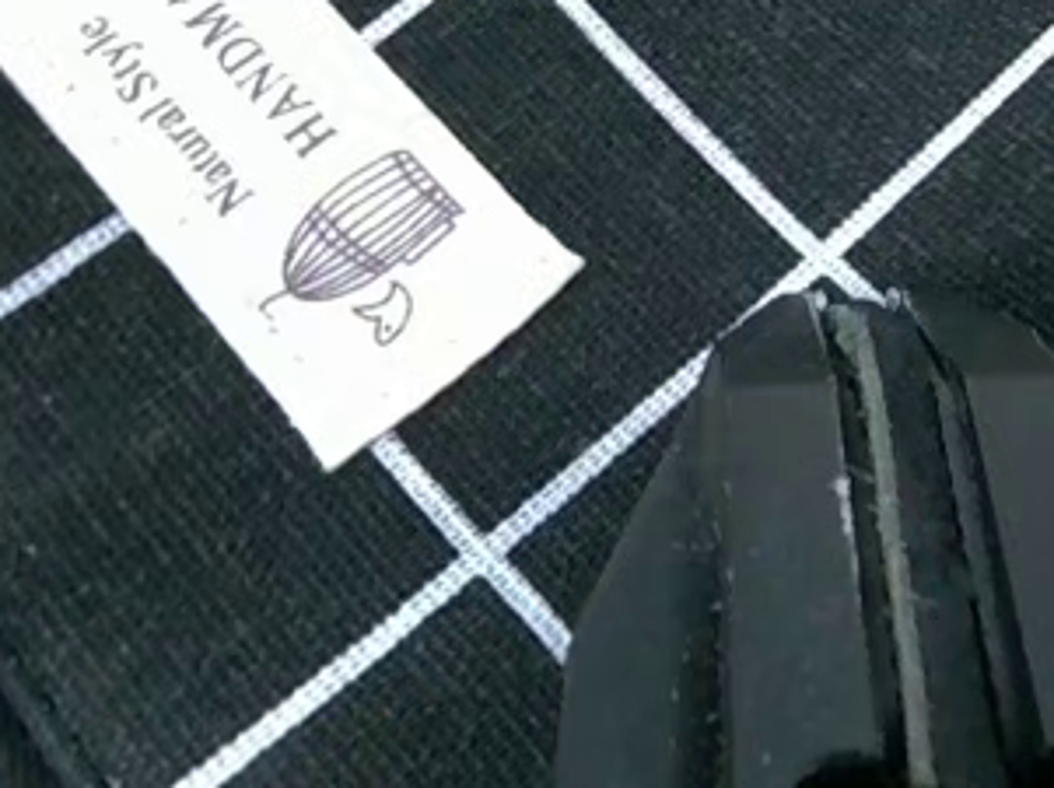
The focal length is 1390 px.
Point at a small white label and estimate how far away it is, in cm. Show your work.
Position in the image: (257, 152)
Edges: (141, 236), (366, 47)
Apparent span = √((366 − 141)² + (236 − 47)²) = 294 px
True span ≈ 2.3 cm
Distance = focal length × true span / apparent span = 1390 × 2.3 / 294 = 10.9 cm
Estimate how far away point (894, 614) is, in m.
0.063
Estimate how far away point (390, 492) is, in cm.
9.4
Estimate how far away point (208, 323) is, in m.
0.101
